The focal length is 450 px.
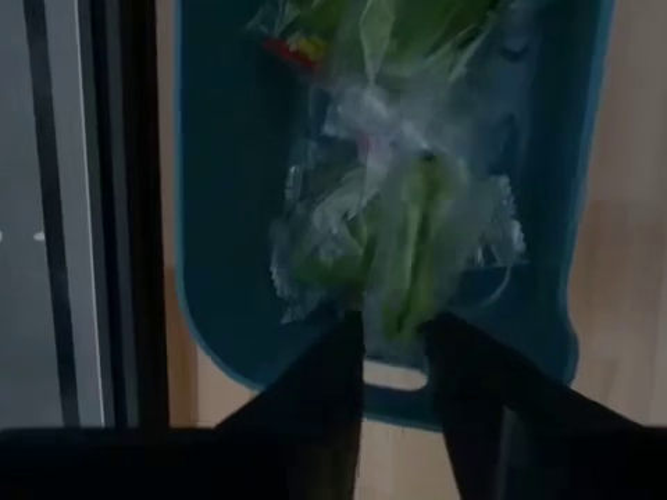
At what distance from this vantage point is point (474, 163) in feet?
0.409

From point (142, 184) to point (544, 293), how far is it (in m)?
0.150

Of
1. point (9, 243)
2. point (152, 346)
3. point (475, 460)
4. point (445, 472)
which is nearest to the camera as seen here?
point (475, 460)

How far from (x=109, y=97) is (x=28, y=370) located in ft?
5.256

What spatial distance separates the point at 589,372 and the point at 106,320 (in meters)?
0.178

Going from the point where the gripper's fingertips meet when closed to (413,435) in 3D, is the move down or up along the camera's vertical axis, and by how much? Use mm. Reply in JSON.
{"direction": "down", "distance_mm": 49}

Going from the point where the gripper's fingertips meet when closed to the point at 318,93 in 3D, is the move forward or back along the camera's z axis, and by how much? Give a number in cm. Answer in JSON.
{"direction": "forward", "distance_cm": 2.1}

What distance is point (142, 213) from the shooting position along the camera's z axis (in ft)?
0.598

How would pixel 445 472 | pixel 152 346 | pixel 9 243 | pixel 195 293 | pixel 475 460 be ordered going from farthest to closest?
pixel 9 243 > pixel 152 346 > pixel 445 472 > pixel 195 293 > pixel 475 460

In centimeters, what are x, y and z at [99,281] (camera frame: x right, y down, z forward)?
(-9.1, 1.2, 17.7)

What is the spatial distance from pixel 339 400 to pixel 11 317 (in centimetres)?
168.5

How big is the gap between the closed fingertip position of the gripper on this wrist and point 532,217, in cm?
5.5

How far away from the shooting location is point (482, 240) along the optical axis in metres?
0.127

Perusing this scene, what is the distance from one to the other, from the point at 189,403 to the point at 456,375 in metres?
0.150

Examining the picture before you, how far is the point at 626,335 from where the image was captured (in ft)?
0.448

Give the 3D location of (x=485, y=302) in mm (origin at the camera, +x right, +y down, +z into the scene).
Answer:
(44, 15, 129)

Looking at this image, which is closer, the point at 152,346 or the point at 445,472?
the point at 445,472

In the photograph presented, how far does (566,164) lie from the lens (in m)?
0.111

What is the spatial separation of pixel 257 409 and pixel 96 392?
0.512ft

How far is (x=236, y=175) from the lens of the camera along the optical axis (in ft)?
0.418

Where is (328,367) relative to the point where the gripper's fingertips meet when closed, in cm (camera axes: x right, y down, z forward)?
(-1.4, -0.1, -3.4)

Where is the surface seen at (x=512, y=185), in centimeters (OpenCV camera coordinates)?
(5.2, -1.9, 12.9)

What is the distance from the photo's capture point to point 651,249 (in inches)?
5.12

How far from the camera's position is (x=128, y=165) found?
0.175 m

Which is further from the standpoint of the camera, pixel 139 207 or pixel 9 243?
pixel 9 243

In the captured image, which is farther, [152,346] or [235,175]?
[152,346]

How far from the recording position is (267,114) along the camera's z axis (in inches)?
5.30
